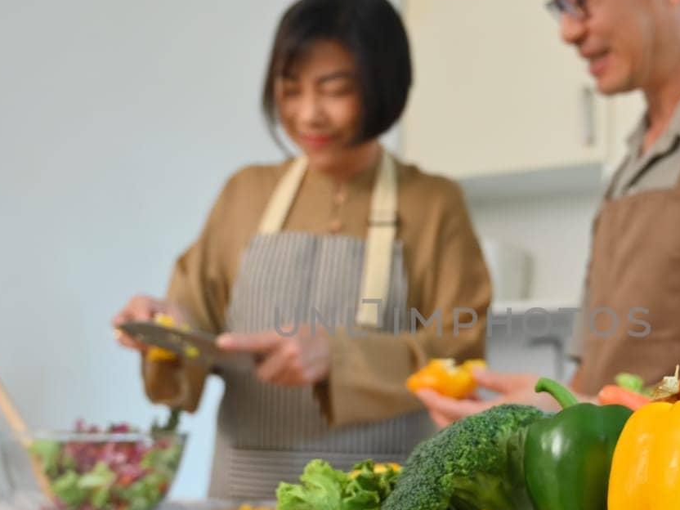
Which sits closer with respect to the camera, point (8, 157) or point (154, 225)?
point (8, 157)

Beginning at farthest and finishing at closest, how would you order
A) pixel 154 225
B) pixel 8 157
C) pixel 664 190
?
pixel 154 225
pixel 8 157
pixel 664 190

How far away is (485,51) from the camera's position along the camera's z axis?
299 cm

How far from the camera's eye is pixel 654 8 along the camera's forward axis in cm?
123

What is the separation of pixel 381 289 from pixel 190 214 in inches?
41.8

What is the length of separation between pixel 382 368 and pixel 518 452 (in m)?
0.95

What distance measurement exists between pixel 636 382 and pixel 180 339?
0.80m

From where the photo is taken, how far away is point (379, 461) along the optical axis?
5.04ft

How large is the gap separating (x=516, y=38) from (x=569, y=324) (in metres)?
0.91

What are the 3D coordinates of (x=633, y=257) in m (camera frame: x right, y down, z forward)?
(0.37, 0.00, 1.18)

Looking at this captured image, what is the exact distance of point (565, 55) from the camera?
2.82 meters

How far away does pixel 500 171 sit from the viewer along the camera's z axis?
9.45 ft

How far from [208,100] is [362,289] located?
46.7 inches

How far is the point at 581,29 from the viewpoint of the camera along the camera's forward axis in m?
1.28

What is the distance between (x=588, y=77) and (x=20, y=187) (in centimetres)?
159

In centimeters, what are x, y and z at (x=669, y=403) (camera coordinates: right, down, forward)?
(16, 7, 45)

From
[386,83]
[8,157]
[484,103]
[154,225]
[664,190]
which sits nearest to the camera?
[664,190]

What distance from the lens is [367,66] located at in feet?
5.16

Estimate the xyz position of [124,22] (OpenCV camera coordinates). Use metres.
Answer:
(-0.50, -0.55, 2.39)

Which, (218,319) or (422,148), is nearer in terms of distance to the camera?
(218,319)

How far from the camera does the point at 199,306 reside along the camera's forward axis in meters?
1.74

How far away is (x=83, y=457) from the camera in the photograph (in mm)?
1239

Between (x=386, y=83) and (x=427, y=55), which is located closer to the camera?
(x=386, y=83)
